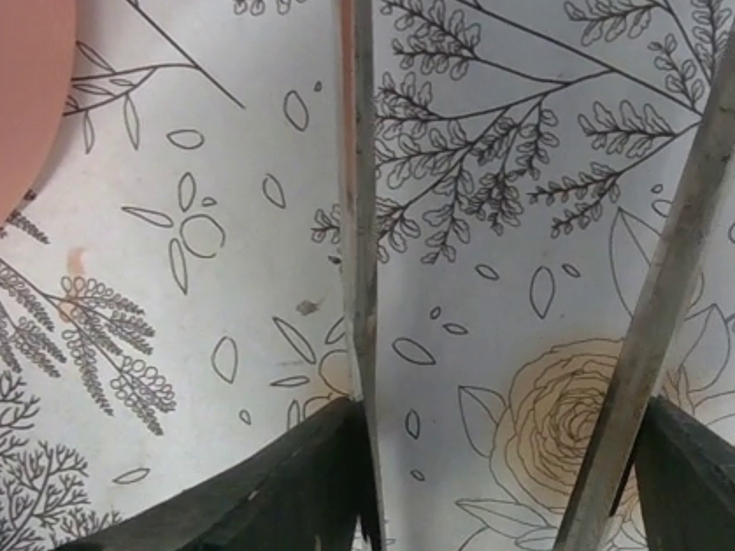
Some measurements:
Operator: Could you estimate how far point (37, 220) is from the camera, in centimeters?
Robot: about 15.3 cm
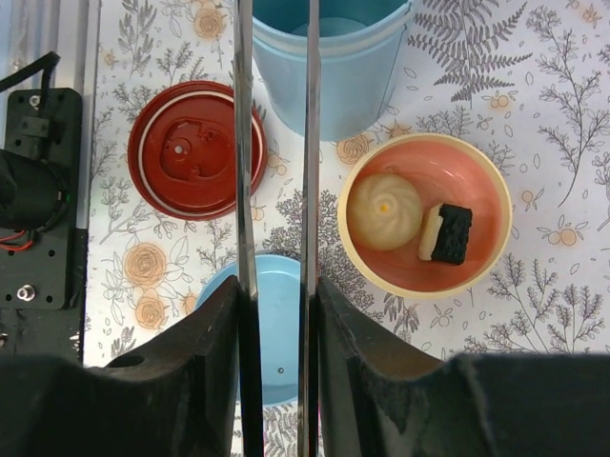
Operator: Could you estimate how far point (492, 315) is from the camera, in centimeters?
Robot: about 32.5 cm
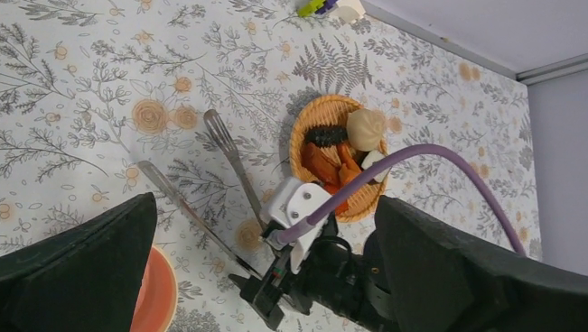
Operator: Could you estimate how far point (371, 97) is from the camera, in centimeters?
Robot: about 62.6 cm
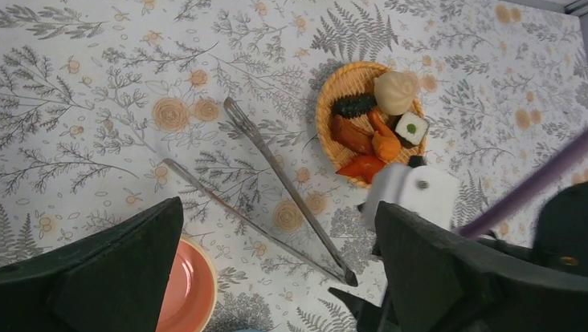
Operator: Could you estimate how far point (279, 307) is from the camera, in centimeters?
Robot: about 40.5 cm
